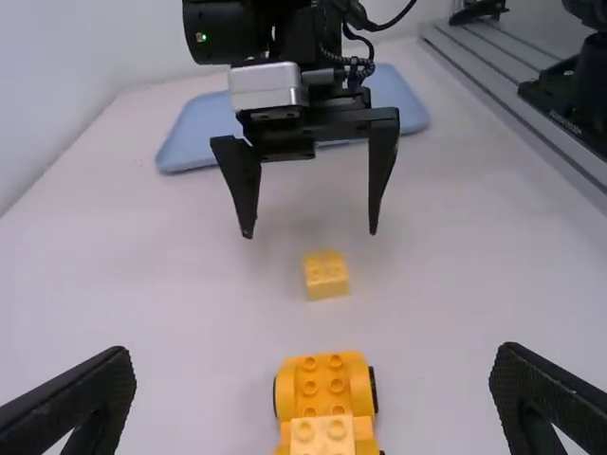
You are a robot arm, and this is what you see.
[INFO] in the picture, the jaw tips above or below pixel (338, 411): above
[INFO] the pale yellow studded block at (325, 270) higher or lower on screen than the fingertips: higher
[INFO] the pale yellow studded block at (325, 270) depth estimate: 30 centimetres
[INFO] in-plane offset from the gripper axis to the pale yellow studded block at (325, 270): 1 centimetre to the right / 9 centimetres down
